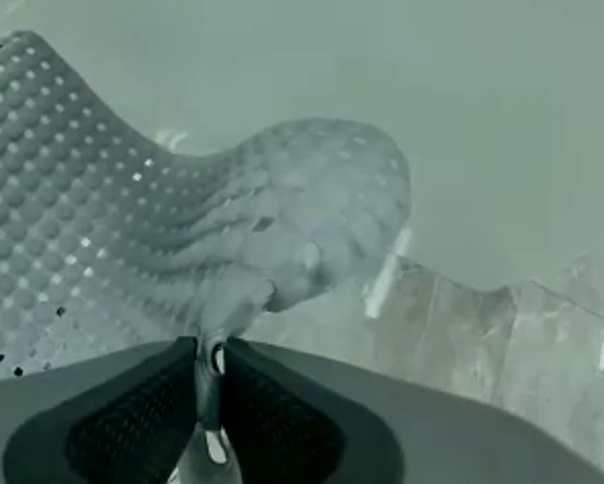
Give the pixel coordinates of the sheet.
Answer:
(23, 206)

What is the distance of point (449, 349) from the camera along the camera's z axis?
0.56 metres

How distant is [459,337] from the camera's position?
569 millimetres

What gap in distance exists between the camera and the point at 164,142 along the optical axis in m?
0.60

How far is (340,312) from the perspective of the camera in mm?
562

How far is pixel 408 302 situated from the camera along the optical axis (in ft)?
1.90

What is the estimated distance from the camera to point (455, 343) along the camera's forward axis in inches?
22.24

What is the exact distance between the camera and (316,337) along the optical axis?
1.784ft

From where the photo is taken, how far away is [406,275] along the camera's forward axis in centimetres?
59.5
